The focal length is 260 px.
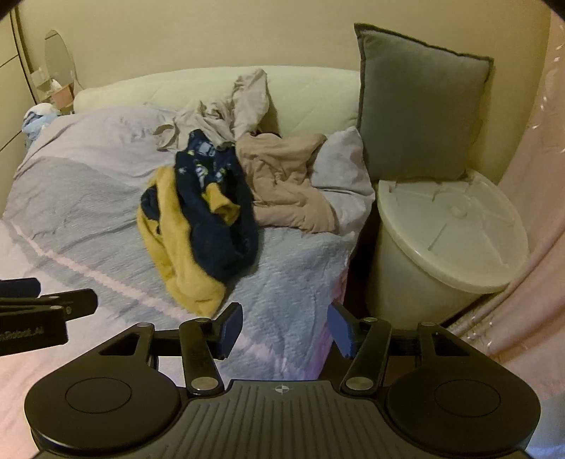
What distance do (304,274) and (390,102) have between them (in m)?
0.459

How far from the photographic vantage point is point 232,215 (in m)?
0.527

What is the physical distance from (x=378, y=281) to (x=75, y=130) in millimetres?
1213

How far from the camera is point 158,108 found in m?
0.737

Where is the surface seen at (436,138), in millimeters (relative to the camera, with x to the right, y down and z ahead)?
(410, -284, 577)

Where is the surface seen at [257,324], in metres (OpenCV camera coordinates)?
(-0.045, 0.137, 0.433)

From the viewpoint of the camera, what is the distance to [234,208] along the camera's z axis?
0.531m

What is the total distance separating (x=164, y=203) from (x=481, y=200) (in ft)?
2.901

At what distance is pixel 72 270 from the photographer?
19.86 inches

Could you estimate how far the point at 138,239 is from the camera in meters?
0.563

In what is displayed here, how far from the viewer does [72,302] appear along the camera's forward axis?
0.242m

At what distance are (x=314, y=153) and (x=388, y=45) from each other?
331mm

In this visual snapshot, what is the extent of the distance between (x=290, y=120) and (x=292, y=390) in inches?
27.90

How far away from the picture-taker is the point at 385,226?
61.6 cm

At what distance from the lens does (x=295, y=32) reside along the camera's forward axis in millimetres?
583

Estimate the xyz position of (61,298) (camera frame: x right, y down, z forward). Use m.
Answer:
(-0.268, 0.065, 0.225)

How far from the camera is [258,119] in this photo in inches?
23.64

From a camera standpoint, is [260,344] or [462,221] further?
[462,221]

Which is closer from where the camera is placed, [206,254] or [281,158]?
[206,254]

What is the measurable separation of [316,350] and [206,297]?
0.789 ft
